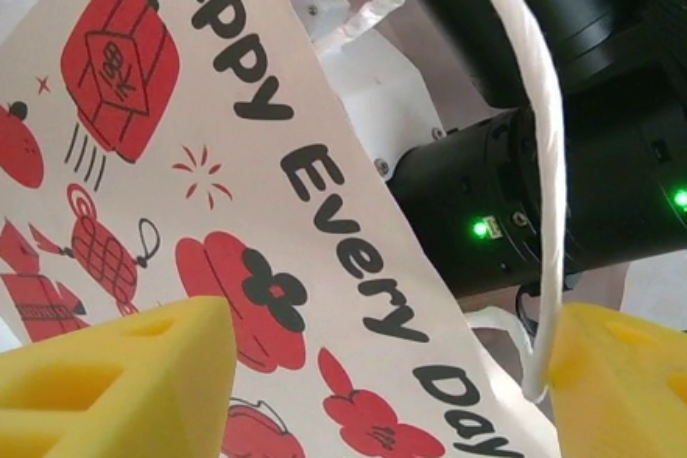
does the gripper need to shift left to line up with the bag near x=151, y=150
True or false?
true

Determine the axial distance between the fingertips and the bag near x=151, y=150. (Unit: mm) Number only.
82

